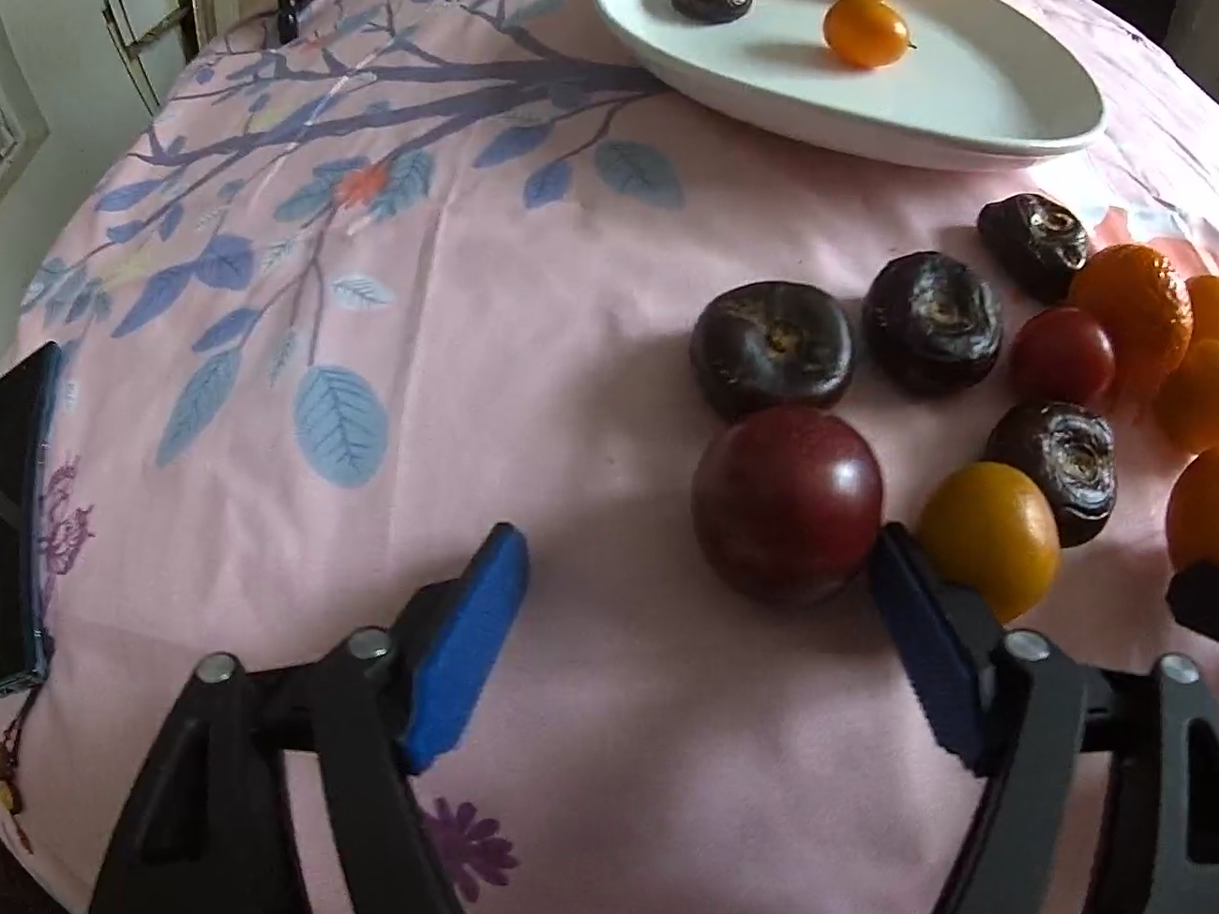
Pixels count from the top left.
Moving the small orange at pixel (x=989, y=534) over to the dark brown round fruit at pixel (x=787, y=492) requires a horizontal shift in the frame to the left.
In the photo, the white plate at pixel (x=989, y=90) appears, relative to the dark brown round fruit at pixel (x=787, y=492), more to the right.
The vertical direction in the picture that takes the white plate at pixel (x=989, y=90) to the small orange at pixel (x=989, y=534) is down.
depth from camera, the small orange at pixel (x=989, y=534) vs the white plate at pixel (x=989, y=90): closer
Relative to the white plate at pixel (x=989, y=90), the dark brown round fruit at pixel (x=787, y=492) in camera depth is closer.
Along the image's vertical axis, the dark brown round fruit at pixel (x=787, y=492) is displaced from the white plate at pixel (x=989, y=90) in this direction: down.
